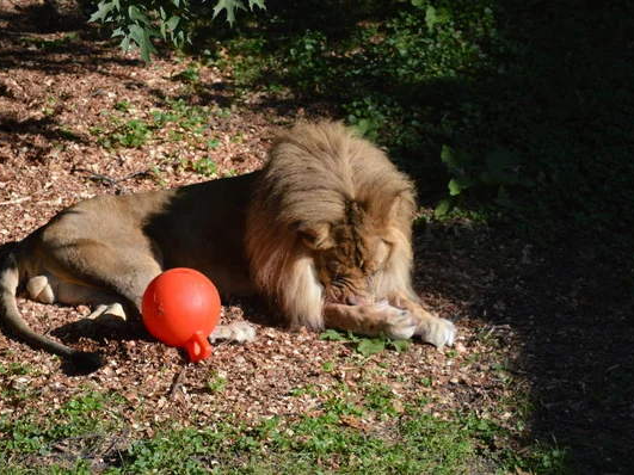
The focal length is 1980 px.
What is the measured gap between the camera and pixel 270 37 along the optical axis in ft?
65.7

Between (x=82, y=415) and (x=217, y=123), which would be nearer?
(x=82, y=415)

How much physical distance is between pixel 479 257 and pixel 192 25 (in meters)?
6.80

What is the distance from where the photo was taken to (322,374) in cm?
1136

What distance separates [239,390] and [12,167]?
570 cm

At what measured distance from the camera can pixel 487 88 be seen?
17.7 metres

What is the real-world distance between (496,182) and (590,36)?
12.1 feet

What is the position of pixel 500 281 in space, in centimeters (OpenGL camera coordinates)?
(127, -30, -1376)

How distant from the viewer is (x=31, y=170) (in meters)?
16.0

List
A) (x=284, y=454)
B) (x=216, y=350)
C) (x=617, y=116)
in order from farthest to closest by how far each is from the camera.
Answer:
(x=617, y=116) → (x=216, y=350) → (x=284, y=454)

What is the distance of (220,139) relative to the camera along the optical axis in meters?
17.3

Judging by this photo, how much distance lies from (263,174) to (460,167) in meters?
3.48

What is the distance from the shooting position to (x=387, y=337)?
481 inches

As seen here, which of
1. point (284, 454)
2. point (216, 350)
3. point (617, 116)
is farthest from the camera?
point (617, 116)

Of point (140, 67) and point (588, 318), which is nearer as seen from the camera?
point (588, 318)

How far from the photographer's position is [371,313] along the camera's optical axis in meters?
12.2

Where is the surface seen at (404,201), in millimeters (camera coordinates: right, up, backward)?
(555, 232, -12630)

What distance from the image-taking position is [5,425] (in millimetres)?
10082

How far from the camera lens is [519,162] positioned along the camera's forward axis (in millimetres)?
16060

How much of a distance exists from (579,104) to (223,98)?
135 inches

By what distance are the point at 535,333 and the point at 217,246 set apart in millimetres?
2381

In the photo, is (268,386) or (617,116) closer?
(268,386)

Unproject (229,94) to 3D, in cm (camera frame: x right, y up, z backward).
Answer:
(-82, 134, -1860)
